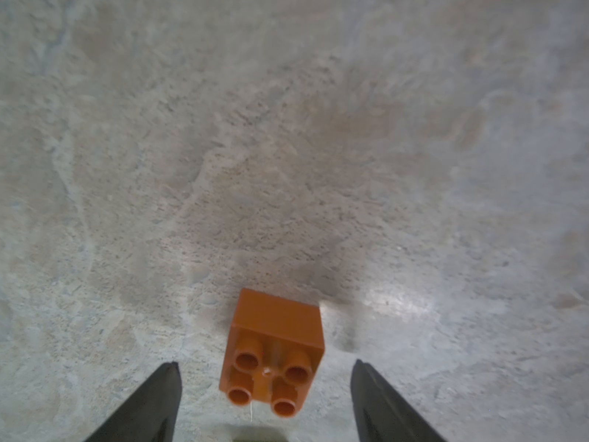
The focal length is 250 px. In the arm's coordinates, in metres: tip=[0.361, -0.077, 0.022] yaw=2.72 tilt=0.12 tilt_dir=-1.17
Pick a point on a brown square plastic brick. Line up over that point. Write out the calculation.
Brown square plastic brick: pixel (277, 333)
Spot straight below the gripper: (267, 371)
Gap right in the image ≈ 0.004 m
Gap up in the image ≈ 0.025 m
Image right, in the arm's axes = (cos(yaw), sin(yaw)) = (cos(2.72), sin(2.72)) = (-0.912, 0.409)
Image up, in the arm's axes = (-sin(yaw), cos(yaw)) = (-0.409, -0.912)
Move = gap right * image right + gap up * image up = 0.004 * (-0.912, 0.409) + 0.025 * (-0.409, -0.912) = (-0.014, -0.021) m
Goal = tip + move = (0.361, -0.077) + (-0.014, -0.021) = (0.347, -0.098) m
Length of the move = sqrt((-0.014)^2 + (-0.021)^2) = 0.025 m
Lined up to begin with (within 0.02 m)? 0.025 >= 0.02, so no
